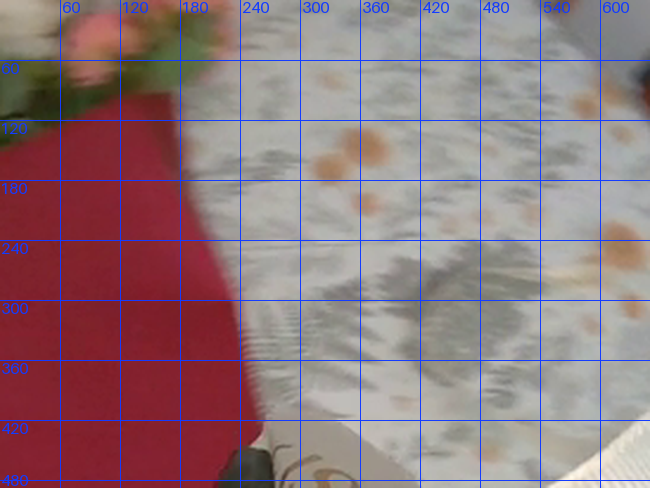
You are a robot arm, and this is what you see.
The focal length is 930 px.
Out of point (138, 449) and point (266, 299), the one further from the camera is point (266, 299).
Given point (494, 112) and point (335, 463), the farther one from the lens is point (494, 112).
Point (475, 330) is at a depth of 67.3 centimeters.
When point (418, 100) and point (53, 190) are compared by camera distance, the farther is point (418, 100).
